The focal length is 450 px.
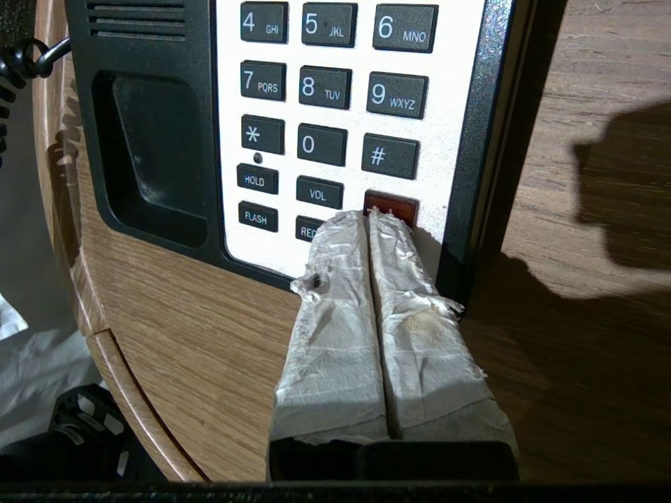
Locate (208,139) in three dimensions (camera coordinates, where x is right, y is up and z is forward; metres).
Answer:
(-0.041, 0.036, 0.142)

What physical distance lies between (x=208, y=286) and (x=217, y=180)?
0.248 ft

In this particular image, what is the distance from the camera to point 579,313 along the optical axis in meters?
0.138

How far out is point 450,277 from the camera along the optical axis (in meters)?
0.119

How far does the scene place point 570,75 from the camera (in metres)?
0.125

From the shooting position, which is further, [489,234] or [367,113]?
[489,234]

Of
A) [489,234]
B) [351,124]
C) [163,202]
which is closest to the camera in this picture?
[351,124]

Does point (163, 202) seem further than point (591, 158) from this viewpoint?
Yes

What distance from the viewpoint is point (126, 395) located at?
0.251m

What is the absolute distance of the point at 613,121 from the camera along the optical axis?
0.123 meters

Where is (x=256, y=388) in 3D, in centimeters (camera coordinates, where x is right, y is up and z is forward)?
(-3.7, -6.4, 20.7)

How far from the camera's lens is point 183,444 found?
0.793 feet

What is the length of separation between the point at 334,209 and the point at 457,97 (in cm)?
4.5

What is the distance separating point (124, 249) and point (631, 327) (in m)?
0.221

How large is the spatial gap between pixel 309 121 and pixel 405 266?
1.99 inches

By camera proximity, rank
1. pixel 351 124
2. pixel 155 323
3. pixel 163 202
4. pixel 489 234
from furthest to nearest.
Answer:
1. pixel 155 323
2. pixel 163 202
3. pixel 489 234
4. pixel 351 124

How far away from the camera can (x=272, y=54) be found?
0.402 ft

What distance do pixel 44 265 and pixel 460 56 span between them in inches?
24.42

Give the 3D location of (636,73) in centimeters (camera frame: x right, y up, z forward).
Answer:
(7.8, 4.7, 11.8)

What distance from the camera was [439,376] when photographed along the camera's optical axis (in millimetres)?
78

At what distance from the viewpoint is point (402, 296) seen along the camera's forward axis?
9.3cm

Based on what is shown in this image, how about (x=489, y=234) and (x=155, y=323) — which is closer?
(x=489, y=234)

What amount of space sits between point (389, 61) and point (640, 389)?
12.0 centimetres
